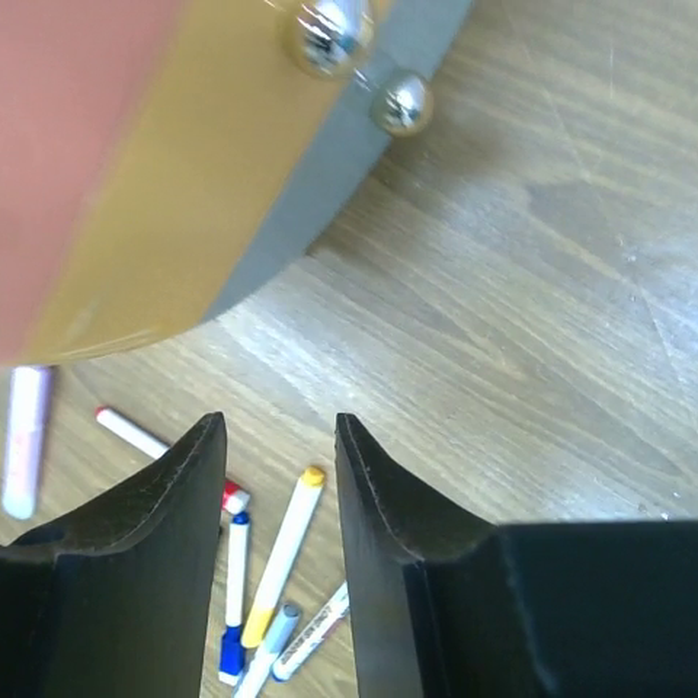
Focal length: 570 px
the shiny round knob located at (403,105) width across: 2.2 centimeters
the shiny round knob located at (403,105) observed depth: 20.8 centimeters
